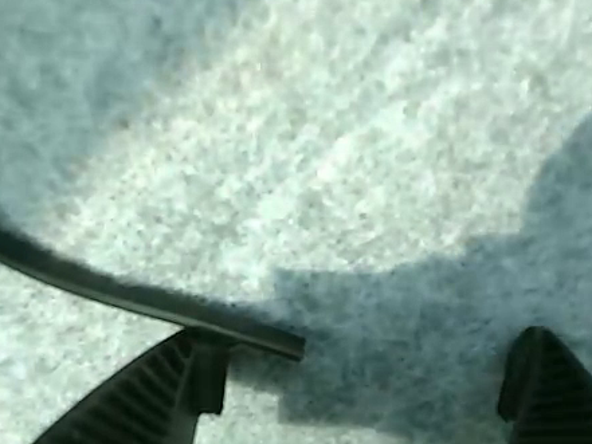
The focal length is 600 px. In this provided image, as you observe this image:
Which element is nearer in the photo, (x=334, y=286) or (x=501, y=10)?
(x=501, y=10)

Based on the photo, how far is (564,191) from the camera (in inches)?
3.85

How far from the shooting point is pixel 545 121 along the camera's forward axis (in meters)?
0.093

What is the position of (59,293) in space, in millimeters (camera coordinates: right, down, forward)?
(-42, 13, 107)

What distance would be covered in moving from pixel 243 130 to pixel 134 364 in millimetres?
42

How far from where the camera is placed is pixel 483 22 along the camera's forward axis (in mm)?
86

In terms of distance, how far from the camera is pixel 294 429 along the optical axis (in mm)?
123

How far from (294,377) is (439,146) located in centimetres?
5.2

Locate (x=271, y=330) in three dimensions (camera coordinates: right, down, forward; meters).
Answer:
(-0.004, 0.020, 0.110)

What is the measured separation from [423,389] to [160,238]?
0.059m

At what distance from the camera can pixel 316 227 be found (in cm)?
10.1

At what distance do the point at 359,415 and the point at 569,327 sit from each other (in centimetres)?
4.3

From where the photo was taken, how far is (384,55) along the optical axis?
0.088m

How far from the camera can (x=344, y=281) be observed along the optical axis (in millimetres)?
106

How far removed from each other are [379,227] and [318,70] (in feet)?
0.092

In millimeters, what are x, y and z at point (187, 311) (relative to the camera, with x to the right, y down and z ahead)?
(-19, 16, 108)

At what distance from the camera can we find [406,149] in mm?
94

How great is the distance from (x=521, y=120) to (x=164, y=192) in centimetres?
5.6

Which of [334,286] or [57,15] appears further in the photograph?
[334,286]

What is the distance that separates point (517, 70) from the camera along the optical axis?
8.9 cm
